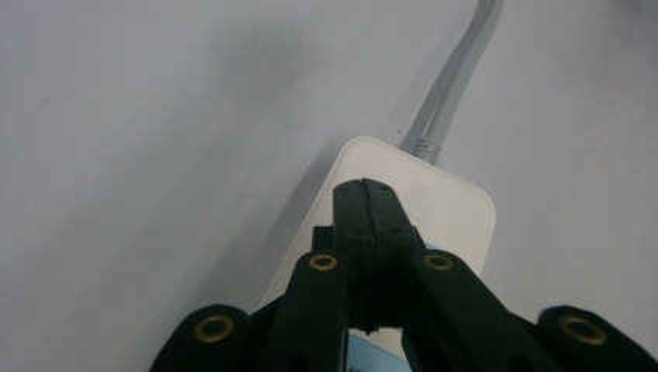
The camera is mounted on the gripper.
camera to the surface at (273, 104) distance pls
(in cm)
I'd say 18.0 cm.
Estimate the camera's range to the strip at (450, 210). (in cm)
13.7 cm.
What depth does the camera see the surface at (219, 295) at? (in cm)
Its depth is about 14.5 cm.
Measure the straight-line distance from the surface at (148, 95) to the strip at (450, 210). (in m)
~0.159 m
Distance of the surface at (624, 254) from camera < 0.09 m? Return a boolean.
False
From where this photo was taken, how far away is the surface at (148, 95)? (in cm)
Roughly 17.4 cm.
